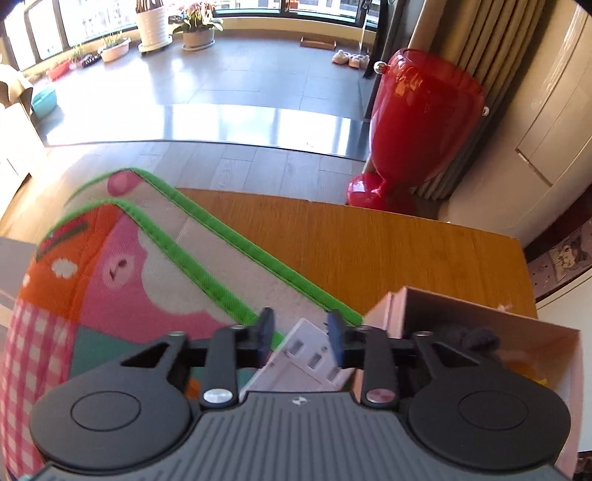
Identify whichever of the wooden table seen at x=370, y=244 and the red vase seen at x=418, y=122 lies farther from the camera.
the red vase
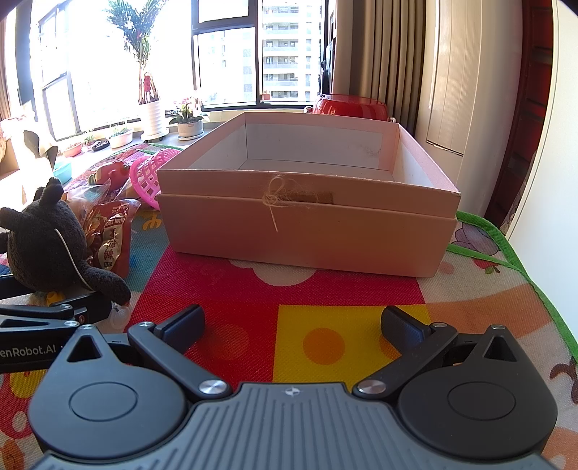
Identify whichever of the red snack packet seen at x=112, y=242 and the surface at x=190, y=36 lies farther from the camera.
the surface at x=190, y=36
